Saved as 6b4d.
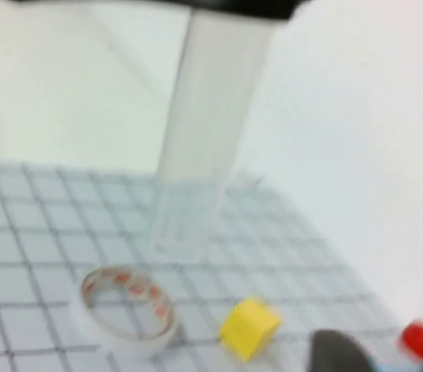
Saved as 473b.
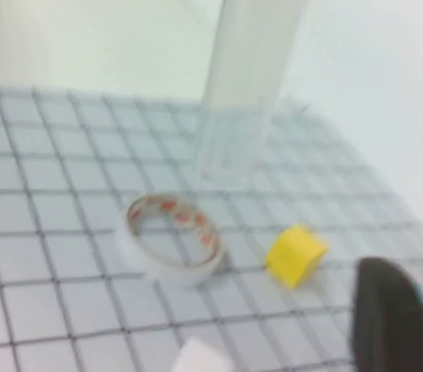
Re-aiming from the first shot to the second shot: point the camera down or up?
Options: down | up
down
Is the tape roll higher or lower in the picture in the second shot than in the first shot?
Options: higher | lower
higher
